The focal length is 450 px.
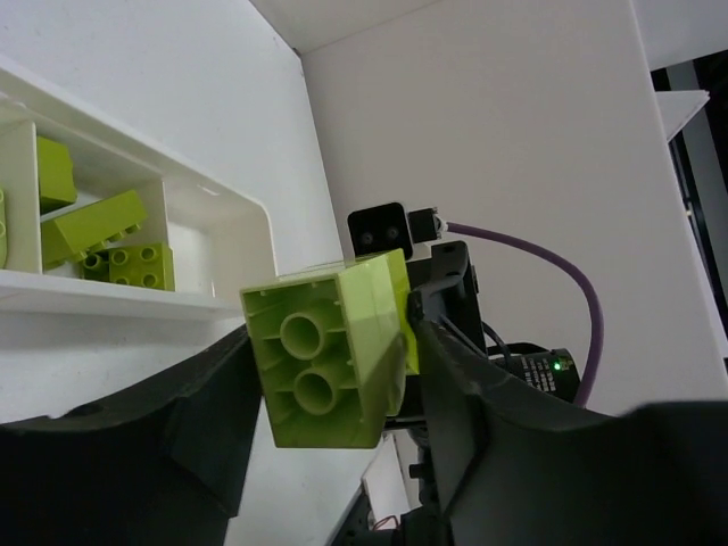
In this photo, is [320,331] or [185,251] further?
[185,251]

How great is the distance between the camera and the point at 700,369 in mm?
683

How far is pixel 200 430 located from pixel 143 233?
0.233 meters

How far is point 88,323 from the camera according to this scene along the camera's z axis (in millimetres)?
261

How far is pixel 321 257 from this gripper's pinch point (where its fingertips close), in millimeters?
525

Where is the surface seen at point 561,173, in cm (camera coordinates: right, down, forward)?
(32.1, -17.4, 72.7)

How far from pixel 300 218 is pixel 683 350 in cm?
62.2

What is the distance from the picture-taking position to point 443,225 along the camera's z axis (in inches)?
12.93

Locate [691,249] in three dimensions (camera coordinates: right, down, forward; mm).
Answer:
(505, -46, 685)

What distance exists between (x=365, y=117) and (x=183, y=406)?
2.609ft

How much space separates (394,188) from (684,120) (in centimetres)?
115.6

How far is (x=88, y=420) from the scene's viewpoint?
6.7cm

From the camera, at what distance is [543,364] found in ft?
0.913

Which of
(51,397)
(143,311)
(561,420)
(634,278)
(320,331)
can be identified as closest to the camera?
(561,420)

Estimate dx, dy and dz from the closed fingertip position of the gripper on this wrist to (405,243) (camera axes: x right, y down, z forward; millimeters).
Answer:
(33, -41, 160)

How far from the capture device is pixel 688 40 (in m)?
1.008

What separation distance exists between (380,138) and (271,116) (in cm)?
25.3

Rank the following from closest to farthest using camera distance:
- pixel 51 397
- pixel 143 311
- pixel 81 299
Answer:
pixel 81 299, pixel 51 397, pixel 143 311

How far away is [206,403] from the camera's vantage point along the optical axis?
9.0 centimetres

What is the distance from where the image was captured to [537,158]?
28.97 inches

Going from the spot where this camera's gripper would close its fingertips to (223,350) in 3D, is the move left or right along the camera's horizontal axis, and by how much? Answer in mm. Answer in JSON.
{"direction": "left", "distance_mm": 30}

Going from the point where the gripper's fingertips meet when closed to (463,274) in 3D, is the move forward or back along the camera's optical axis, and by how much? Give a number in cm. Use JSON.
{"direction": "forward", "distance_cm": 8.4}

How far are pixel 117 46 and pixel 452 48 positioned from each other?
590mm

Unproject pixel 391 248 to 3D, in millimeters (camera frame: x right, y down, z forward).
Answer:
(18, -21, 311)

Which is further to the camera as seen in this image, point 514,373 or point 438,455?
point 514,373

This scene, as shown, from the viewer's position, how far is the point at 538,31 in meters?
0.731

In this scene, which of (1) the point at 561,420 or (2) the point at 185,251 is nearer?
(1) the point at 561,420
